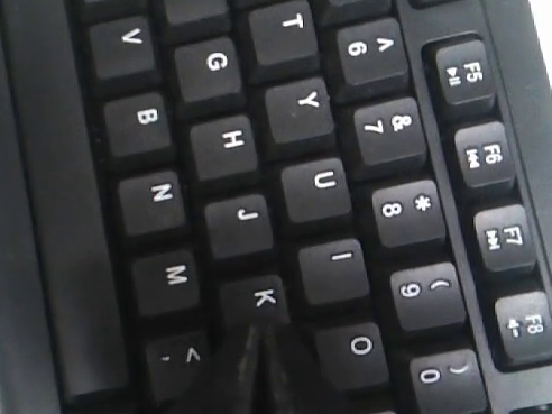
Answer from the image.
the keyboard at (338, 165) offset from fingertips (inches; positive means right and up and forward)	0.7, 1.8, 0.9
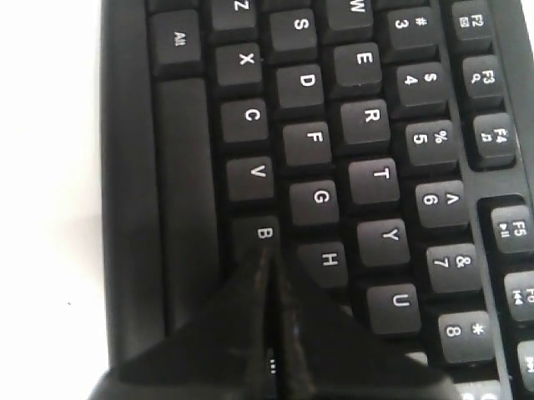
the keyboard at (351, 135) offset from fingertips (inches; use signs: + is right and up and forward)	1.0, 1.7, 1.0
